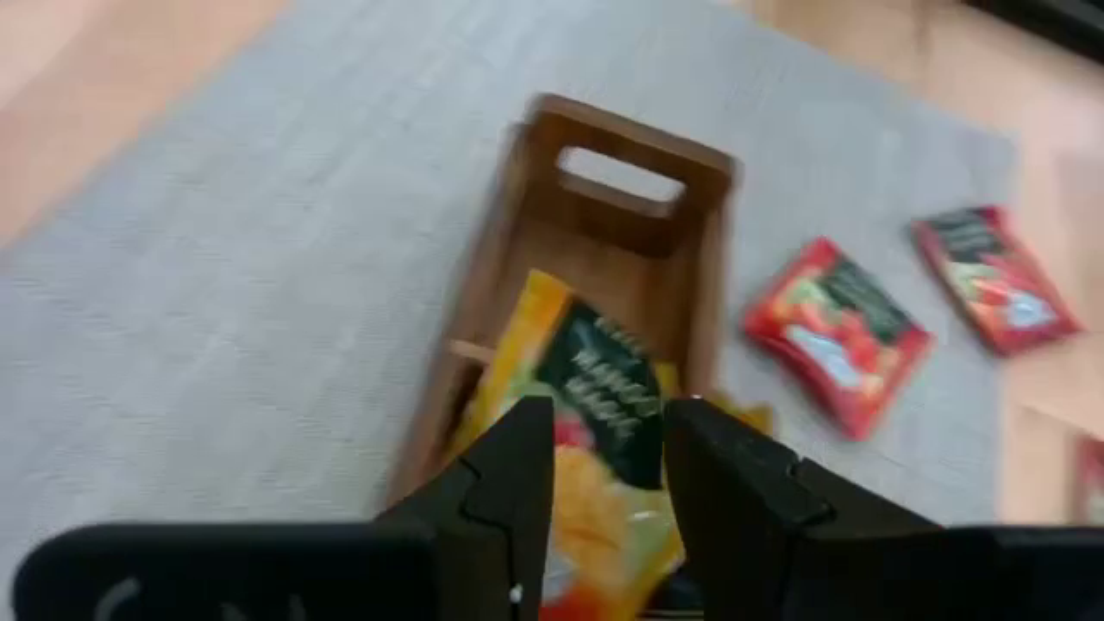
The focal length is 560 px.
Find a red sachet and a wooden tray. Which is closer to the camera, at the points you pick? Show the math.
Red sachet: pixel (825, 319), depth ≈ 23.6 cm
Wooden tray: pixel (570, 226), depth ≈ 21.2 cm
Depths: 21.2 < 23.6
Closer to the camera: wooden tray
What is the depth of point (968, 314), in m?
0.263
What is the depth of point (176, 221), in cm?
19.2
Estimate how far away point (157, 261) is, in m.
0.185
